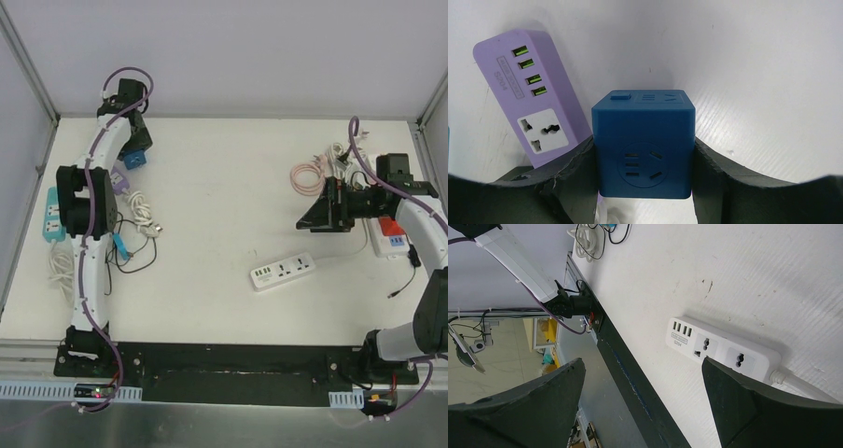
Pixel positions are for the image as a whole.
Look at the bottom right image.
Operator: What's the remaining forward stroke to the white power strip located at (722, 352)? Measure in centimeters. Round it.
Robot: 6 cm
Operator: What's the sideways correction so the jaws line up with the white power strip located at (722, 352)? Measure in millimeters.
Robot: Right by 97 mm
